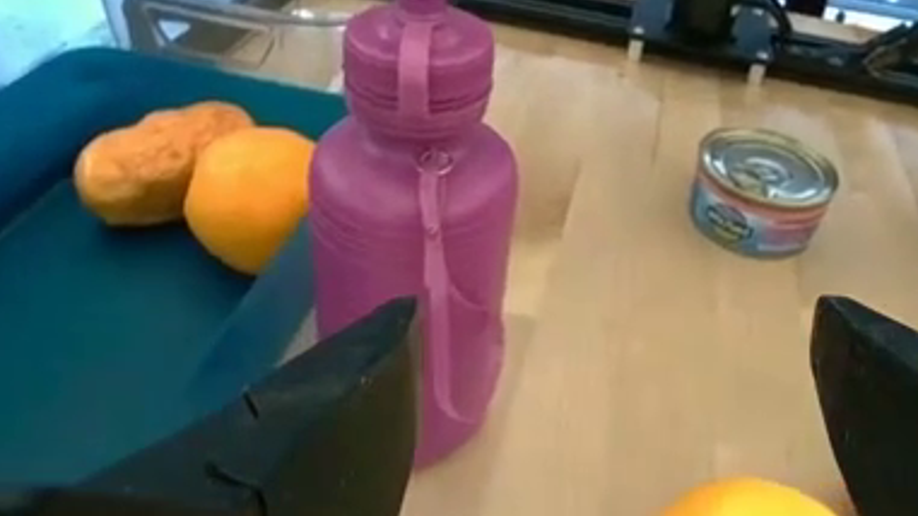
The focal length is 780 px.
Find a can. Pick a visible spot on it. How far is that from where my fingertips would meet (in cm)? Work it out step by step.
Where the fingertips would meet: at (609, 333), depth ≈ 11.0 cm
Can: at (762, 189), depth ≈ 45.9 cm
Ahead = object depth - fingertip depth = 45.9 - 11.0 = 34.9 cm
Right of the fingertips ≈ 12.2 cm
Down from the fingertips ≈ -2.3 cm
Total distance = √(ahead² + right² + down²) = √(34.9² + 12.2² + (-2.3)²) = 37.0 cm
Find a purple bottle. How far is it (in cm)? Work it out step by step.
Position in the image: (415, 174)
Opposite edges: (310, 209), (512, 227)
Span in the image = √((512 - 310)² + (227 - 209)²) = 203 px
Real span ≈ 6.9 cm
Depth = focal length · real span / span in the image = 780 · 6.9 / 203 = 26.5 cm
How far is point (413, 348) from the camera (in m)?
0.097
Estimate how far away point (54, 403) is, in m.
0.322
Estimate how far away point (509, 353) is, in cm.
38.2
